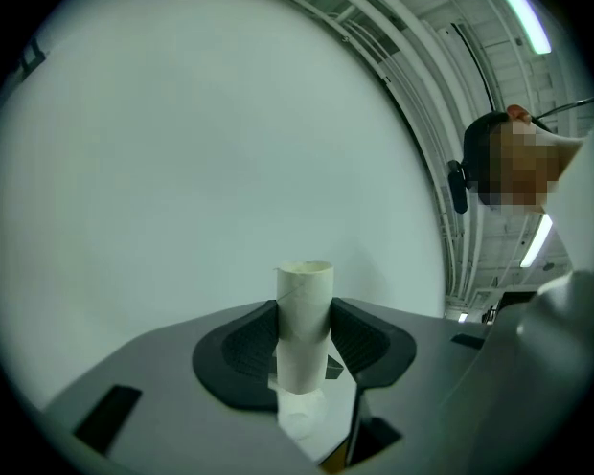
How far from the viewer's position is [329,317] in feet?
0.292

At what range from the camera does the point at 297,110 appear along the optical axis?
244 millimetres

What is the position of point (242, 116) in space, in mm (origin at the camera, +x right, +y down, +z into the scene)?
(-89, -198, 186)

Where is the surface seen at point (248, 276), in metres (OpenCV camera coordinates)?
(-0.067, 0.054, 0.192)

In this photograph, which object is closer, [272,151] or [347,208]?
[272,151]

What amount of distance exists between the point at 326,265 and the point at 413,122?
4.179ft

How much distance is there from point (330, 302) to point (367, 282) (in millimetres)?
315

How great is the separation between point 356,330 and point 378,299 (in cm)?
41.2

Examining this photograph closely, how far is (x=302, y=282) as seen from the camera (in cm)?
8.0

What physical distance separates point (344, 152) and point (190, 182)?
13.11 inches

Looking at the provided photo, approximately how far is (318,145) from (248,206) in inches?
8.00

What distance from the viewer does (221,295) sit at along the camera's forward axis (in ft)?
0.561

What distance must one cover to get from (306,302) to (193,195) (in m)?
0.179

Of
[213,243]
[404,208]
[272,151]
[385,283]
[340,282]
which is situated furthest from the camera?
[404,208]

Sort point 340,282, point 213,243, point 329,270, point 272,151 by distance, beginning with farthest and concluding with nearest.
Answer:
point 340,282
point 272,151
point 213,243
point 329,270

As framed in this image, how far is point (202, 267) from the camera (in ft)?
0.526

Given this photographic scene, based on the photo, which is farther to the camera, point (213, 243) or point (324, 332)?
point (213, 243)

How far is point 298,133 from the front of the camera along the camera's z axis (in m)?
0.243

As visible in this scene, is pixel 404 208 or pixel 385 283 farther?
pixel 404 208

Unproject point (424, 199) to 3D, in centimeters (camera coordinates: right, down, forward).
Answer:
(90.1, -26.2, 79.9)

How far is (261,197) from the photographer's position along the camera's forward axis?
0.669 feet

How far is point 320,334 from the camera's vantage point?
0.086 metres

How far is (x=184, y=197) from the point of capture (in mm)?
149
